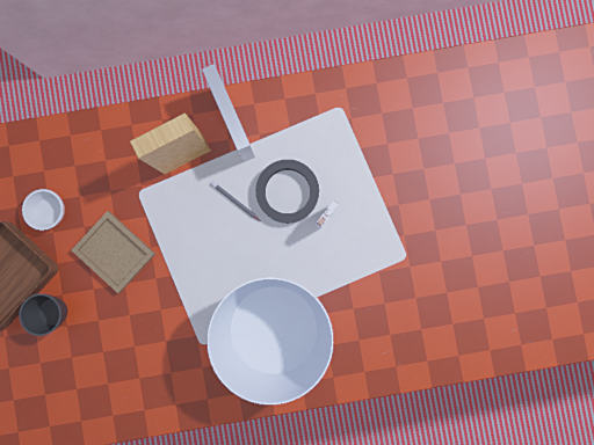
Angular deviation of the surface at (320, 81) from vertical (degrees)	90
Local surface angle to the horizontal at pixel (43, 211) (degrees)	1
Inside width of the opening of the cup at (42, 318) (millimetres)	62
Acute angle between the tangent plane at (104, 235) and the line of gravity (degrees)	90
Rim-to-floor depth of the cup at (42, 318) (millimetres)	47
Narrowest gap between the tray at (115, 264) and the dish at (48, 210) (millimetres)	45
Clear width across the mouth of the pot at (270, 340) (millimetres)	181
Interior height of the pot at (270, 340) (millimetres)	123
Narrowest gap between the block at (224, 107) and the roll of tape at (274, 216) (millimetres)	28
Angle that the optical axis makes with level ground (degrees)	87
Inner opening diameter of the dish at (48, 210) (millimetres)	61
